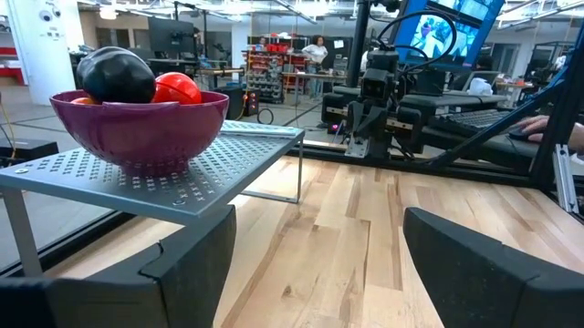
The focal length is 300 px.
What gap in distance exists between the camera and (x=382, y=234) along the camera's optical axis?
14.14 inches

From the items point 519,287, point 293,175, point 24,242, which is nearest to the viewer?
point 519,287

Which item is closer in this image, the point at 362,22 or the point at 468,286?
the point at 468,286

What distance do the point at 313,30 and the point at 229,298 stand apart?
357.4 centimetres

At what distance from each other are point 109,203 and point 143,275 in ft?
0.660

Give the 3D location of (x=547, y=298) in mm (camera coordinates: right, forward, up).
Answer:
(46, 53, -24)

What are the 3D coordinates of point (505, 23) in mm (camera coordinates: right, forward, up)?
(2093, 2904, 1430)

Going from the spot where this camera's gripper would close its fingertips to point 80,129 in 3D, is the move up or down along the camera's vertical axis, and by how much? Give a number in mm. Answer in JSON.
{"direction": "up", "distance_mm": 48}

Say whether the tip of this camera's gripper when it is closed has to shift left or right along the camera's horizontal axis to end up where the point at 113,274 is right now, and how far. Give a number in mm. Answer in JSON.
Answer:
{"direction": "left", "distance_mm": 47}

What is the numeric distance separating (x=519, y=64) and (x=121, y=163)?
371.3 centimetres

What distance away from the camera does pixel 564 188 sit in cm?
44.4

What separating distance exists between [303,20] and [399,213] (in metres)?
3.465

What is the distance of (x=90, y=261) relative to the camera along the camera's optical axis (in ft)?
1.060

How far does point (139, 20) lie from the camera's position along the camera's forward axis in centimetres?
354.4

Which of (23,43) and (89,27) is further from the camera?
(89,27)

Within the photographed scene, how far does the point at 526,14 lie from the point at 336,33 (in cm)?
183.6

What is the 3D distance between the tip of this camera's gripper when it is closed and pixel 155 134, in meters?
0.185

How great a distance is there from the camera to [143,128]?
230mm

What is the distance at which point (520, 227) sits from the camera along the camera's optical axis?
0.368 m

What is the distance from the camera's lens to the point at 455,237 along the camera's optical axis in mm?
79

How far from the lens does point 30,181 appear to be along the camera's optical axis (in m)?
0.250

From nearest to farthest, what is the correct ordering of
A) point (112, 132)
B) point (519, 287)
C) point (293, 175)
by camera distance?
point (519, 287) < point (112, 132) < point (293, 175)

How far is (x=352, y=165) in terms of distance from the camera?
0.545 meters

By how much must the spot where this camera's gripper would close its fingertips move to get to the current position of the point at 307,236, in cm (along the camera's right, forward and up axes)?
(0.6, 25.0, -6.6)

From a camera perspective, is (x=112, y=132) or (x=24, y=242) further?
(x=24, y=242)

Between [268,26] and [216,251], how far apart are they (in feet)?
12.385

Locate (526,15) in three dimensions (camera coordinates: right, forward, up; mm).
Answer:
(2222, 2795, 1445)
